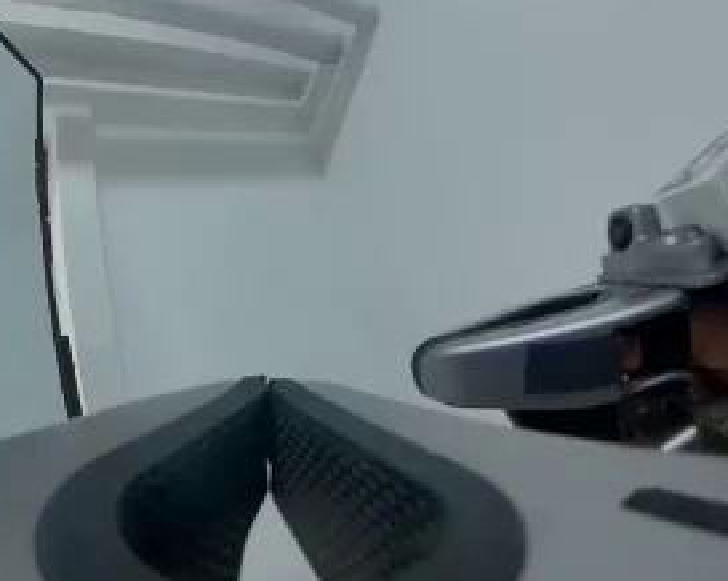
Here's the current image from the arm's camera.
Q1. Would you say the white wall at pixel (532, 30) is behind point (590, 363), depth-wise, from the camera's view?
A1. yes

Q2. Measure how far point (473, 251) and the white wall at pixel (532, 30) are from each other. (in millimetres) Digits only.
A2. 638

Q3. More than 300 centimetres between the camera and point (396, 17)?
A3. no

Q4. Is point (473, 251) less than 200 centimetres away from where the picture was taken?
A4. yes

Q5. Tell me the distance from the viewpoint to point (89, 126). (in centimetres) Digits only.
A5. 91.3

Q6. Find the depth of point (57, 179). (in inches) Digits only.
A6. 33.3

